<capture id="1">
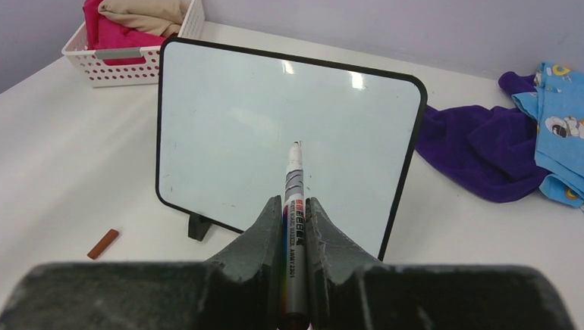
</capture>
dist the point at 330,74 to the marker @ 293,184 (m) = 0.177
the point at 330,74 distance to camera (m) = 0.307
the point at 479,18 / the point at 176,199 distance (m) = 0.567
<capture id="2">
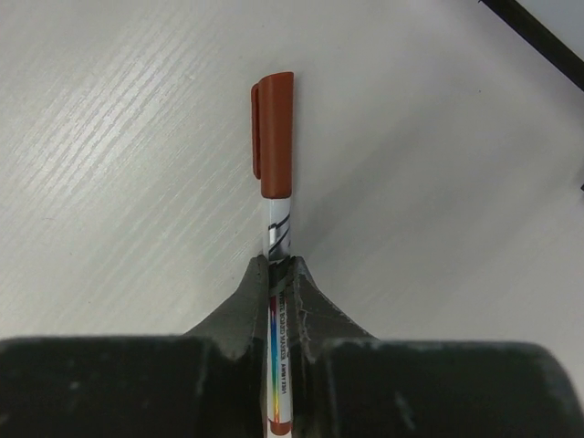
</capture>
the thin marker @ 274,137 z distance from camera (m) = 0.133
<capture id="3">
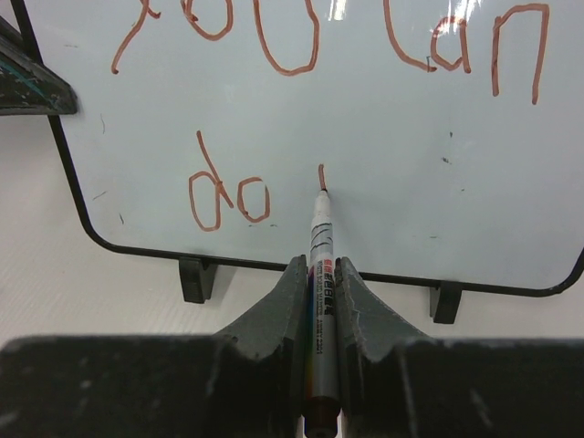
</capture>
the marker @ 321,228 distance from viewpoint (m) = 0.177
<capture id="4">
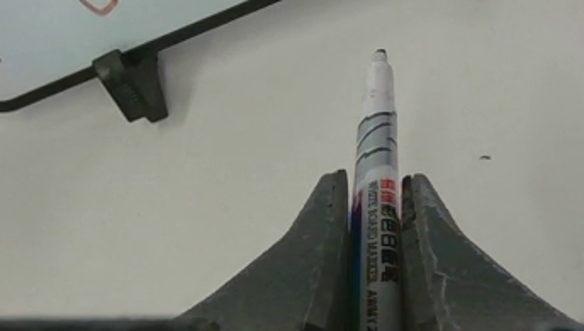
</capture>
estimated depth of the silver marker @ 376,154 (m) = 0.162
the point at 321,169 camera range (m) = 0.303
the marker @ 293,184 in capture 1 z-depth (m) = 0.163
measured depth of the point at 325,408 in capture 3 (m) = 0.085
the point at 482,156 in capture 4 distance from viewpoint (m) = 0.282
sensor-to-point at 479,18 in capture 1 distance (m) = 0.550
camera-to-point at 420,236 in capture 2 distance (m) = 0.156
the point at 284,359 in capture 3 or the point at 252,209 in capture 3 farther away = point at 252,209 in capture 3
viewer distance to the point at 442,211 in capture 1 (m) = 0.420
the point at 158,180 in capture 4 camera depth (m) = 0.327
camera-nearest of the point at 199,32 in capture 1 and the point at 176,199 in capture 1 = point at 176,199 in capture 1
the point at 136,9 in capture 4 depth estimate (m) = 0.316
